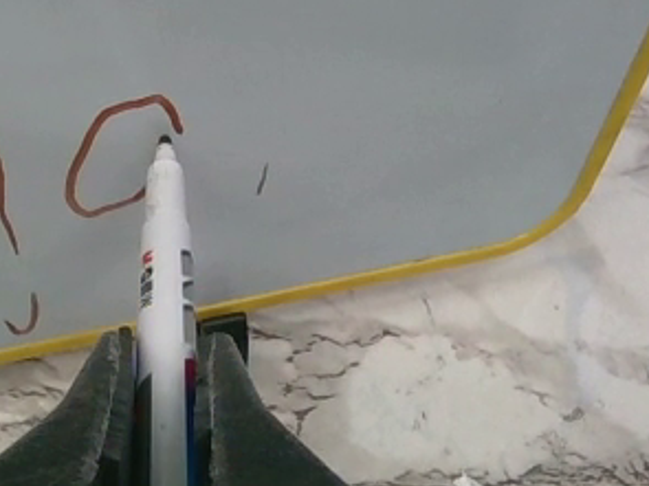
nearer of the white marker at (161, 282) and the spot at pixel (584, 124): white marker at (161, 282)
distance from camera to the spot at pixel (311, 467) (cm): 9.1
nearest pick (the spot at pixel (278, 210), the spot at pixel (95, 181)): spot at pixel (95, 181)
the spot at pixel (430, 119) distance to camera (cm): 22.0
